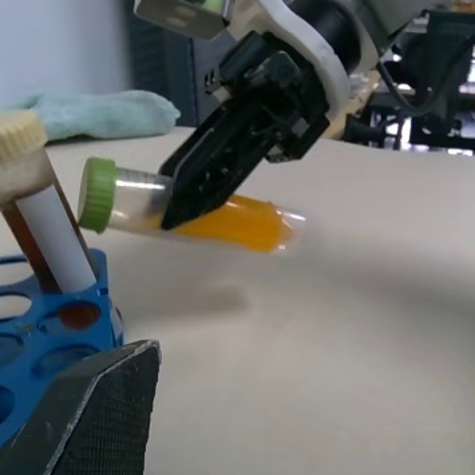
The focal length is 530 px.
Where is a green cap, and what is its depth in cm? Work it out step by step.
Pixel: (99, 170)
Endpoints: (92, 230), (102, 159)
Span in pixels = sqrt((102 - 92)^2 + (230 - 159)^2) = 72 px
Real span ≈ 3.3 cm
Distance = focal length * real span / span in pixels = 530 * 3.3 / 72 = 24.3 cm
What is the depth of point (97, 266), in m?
0.27
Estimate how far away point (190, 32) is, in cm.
27.5
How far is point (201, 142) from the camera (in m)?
0.26
